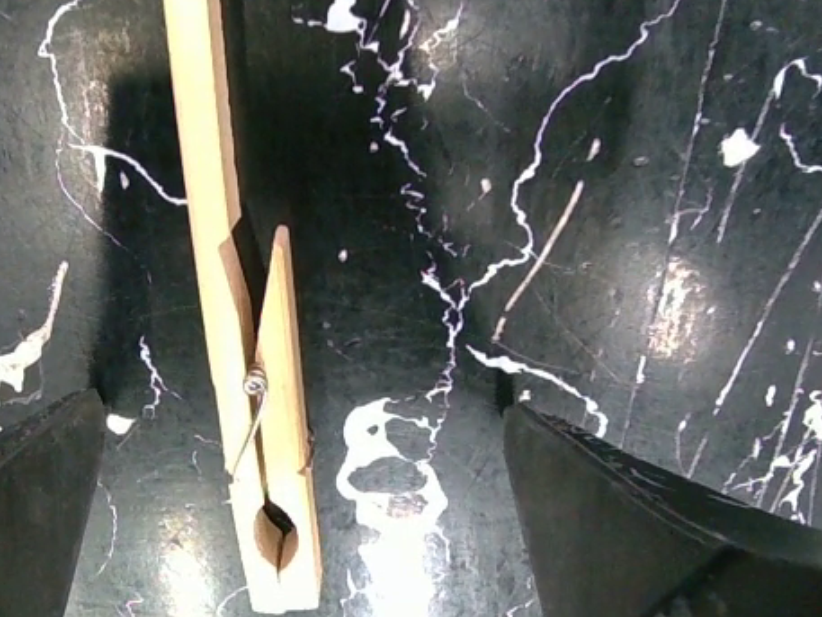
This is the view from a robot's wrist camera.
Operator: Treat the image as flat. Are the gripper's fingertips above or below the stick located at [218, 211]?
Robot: Below
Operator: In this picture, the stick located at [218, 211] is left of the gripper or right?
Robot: Left
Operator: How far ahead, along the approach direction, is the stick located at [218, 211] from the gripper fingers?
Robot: 1.3 cm
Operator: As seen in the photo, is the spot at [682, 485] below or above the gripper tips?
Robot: Below
